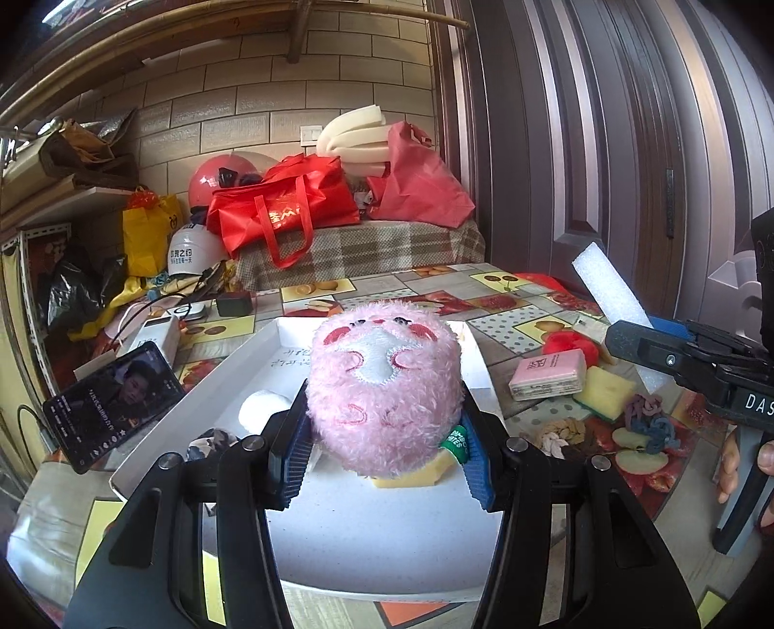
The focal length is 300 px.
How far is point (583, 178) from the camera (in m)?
0.67
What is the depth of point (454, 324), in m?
0.35
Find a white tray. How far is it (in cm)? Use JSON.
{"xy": [348, 538], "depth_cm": 14.3}
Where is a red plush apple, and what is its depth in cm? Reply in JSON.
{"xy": [568, 339], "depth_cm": 28.5}
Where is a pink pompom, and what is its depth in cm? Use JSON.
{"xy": [385, 379], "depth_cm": 8.9}
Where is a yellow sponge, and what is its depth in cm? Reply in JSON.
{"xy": [605, 394], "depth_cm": 21.5}
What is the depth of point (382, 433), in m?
0.08
